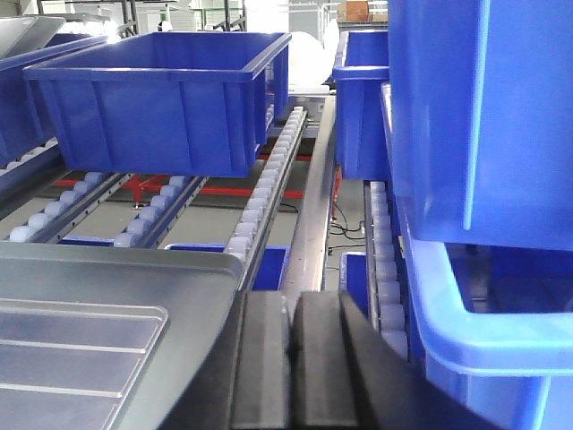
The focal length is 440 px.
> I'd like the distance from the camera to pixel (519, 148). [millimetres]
229 millimetres
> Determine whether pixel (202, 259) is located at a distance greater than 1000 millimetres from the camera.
No
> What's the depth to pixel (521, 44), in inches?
8.1 inches
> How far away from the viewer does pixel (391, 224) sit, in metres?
0.635 metres
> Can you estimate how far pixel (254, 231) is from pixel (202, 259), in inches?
4.6 inches
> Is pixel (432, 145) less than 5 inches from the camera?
No
